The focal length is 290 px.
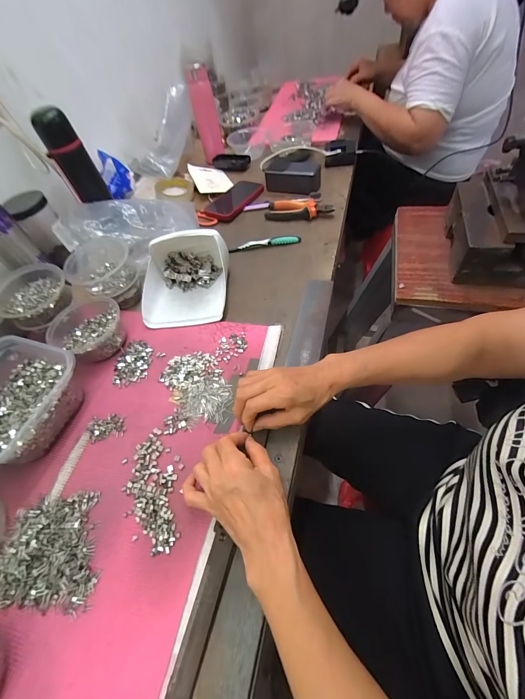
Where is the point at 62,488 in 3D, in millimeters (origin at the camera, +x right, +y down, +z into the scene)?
(-258, 179, 378)

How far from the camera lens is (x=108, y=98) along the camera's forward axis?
1.135m

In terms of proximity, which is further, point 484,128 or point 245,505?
point 484,128

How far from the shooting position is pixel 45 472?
39.4cm

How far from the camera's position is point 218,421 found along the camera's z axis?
1.313ft

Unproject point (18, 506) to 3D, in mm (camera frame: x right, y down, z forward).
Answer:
(-307, 197, 368)

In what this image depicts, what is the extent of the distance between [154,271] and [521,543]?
62.0 cm

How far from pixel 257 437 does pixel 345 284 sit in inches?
56.24

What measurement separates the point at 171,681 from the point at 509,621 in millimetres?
275

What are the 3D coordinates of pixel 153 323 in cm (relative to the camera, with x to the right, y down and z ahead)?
(-19.2, -4.7, 51.6)

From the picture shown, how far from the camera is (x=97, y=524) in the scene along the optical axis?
0.347m

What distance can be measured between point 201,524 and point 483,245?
57.8 centimetres

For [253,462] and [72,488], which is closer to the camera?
[253,462]

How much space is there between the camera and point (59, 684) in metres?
0.273

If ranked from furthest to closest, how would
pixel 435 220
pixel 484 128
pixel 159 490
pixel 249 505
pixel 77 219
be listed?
pixel 484 128
pixel 435 220
pixel 77 219
pixel 159 490
pixel 249 505

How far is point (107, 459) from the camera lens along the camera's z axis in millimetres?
391

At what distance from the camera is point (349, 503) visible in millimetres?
799

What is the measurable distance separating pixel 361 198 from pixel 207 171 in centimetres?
48.5

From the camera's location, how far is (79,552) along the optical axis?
0.328 meters

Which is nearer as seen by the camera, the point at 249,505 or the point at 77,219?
the point at 249,505

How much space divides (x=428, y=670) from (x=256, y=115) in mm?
1340

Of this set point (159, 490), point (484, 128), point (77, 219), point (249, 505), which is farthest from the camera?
point (484, 128)

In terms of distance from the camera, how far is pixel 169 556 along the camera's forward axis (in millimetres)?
318
